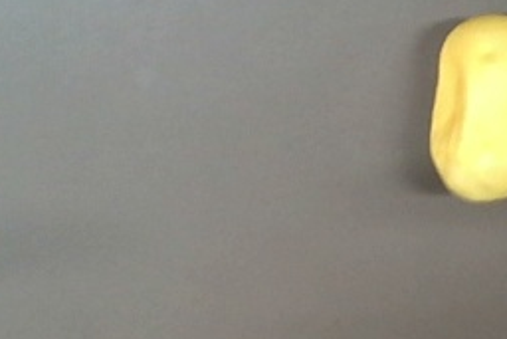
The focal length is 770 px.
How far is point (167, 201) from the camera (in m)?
0.42
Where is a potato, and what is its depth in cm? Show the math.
Location: (492, 110)
Edge pixels: (479, 201), (505, 14)
Size in pixels = sqrt((505 - 479)**2 + (201 - 14)**2) = 189 px
Real size ~ 9.1 cm
Distance from the camera = focal length * real size / size in pixels = 770 * 9.1 / 189 = 37.1 cm
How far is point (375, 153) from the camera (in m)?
0.41
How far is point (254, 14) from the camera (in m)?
0.39
